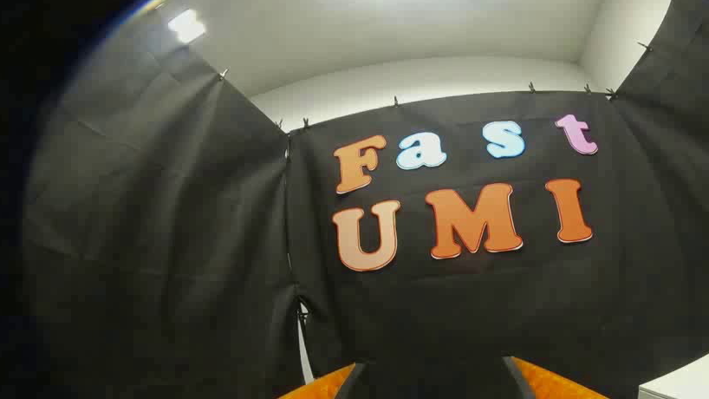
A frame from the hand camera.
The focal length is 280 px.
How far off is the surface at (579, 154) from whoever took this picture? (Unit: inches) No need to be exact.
It's roughly 42 inches from the lens.
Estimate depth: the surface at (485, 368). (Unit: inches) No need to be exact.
Around 35 inches.
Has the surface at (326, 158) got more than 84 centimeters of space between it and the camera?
Yes
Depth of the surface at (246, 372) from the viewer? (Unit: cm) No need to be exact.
Maybe 89 centimeters.
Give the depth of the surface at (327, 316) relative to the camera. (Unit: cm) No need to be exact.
Estimated at 129 centimeters.
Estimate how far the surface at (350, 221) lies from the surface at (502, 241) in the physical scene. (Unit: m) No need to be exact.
About 0.73 meters.
